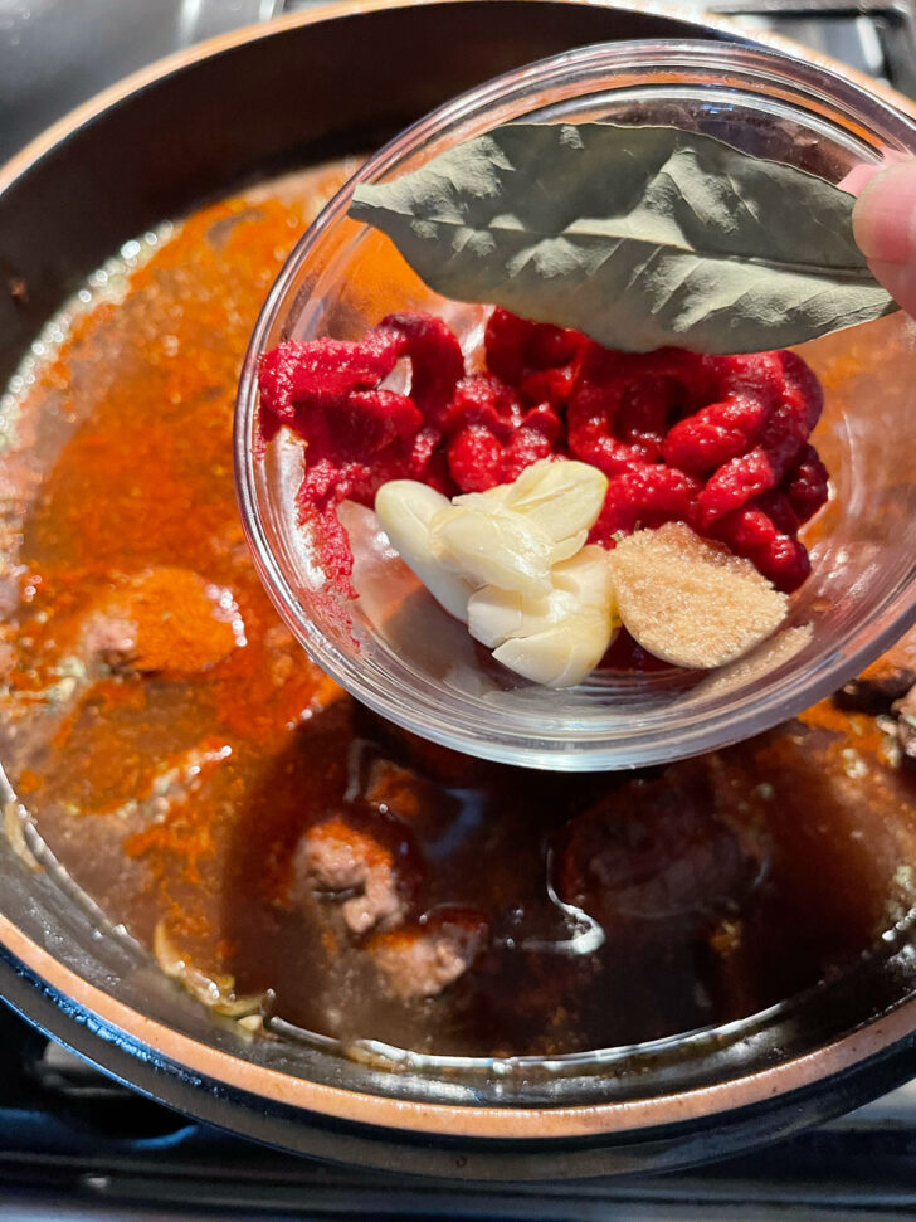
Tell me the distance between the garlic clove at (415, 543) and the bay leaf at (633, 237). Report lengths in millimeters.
53mm

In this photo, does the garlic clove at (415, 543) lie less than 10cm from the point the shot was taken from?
no

